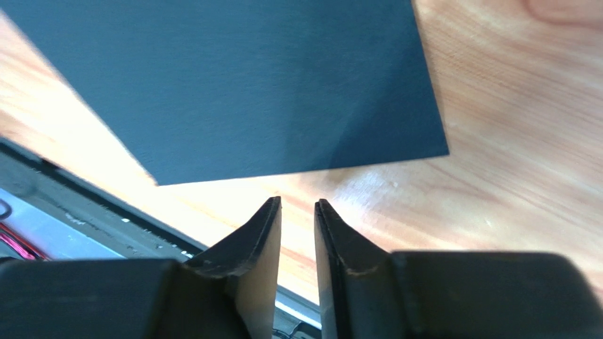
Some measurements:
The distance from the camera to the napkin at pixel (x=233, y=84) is 13.3cm.
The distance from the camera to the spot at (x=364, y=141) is 12.6cm.
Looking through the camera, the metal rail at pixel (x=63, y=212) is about 37.5cm away.
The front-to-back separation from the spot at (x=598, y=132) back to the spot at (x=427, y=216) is 5.1cm.
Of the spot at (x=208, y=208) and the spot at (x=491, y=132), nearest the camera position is the spot at (x=491, y=132).
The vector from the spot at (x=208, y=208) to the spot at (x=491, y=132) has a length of 18.4cm.
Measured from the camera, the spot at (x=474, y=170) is 11.4cm away.
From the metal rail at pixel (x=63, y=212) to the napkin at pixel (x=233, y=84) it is 37.0cm.
